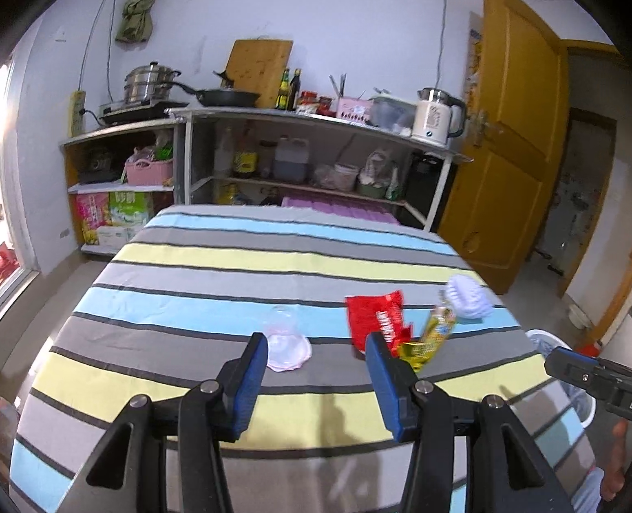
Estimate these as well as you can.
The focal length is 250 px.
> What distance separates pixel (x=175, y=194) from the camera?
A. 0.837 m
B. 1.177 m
A
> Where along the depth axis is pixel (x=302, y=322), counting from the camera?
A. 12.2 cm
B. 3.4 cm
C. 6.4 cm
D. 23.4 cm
D
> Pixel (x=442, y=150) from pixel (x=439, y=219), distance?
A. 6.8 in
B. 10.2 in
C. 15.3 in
C
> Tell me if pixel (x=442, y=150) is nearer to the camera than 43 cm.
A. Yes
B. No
B
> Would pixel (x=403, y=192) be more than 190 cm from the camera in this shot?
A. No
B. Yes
A
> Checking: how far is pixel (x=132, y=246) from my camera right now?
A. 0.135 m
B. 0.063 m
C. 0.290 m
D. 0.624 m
C
